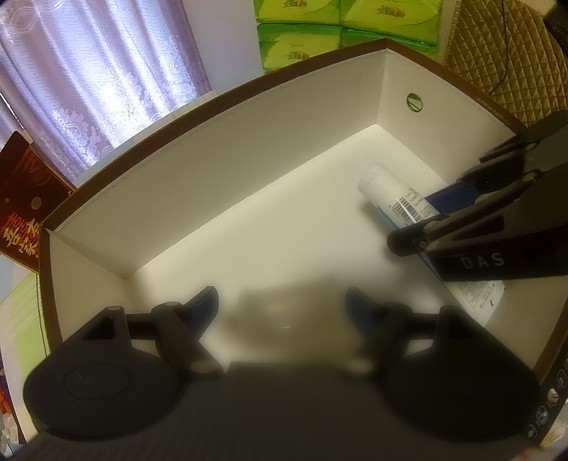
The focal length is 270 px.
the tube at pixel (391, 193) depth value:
17.0 cm
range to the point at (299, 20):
28.7 cm
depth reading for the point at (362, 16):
25.0 cm
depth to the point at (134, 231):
19.9 cm
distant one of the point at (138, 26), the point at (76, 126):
the point at (76, 126)
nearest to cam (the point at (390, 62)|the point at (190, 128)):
the point at (190, 128)
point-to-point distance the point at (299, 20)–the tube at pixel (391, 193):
29.5 cm
